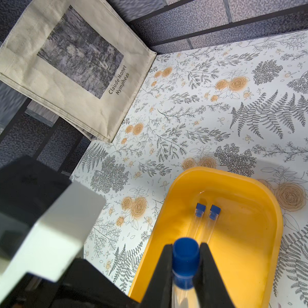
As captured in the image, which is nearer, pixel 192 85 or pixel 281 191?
pixel 281 191

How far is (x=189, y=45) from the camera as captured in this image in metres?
0.56

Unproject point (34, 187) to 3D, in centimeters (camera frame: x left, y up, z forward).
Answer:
(5.1, -1.4, 8.6)

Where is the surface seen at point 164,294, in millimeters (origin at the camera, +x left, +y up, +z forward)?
(-4, -48, 63)

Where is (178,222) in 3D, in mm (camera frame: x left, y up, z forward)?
(-45, -110, 293)

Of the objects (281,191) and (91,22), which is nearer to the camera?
(281,191)

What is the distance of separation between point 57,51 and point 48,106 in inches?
5.40

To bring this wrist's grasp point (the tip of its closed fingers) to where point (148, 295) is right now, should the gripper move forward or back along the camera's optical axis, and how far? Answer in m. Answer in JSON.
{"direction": "back", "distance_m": 0.030}

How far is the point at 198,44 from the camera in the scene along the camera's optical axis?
1.746ft

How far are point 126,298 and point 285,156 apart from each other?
27.3 centimetres

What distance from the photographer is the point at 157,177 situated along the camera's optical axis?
0.39 metres

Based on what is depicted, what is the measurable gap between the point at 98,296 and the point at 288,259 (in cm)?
22.5

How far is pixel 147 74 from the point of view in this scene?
24.53 inches

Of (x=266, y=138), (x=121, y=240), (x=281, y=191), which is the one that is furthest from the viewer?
(x=121, y=240)

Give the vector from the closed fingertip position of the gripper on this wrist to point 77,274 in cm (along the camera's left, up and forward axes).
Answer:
(6.8, -2.5, 3.4)

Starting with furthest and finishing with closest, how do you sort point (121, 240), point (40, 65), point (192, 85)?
point (40, 65), point (192, 85), point (121, 240)

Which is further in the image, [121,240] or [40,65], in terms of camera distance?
[40,65]

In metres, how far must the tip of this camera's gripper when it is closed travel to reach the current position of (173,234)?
0.21

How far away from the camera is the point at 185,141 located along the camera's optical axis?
387mm

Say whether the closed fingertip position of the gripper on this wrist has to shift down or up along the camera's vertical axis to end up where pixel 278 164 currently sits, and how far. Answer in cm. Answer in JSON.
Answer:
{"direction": "up", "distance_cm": 3.6}

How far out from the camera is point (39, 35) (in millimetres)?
469

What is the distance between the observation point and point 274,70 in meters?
0.32

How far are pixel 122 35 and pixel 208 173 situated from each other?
54.3 centimetres

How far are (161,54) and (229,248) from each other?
652mm

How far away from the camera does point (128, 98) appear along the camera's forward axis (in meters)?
0.59

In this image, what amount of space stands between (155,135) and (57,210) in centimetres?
38.4

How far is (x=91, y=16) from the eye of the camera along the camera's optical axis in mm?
539
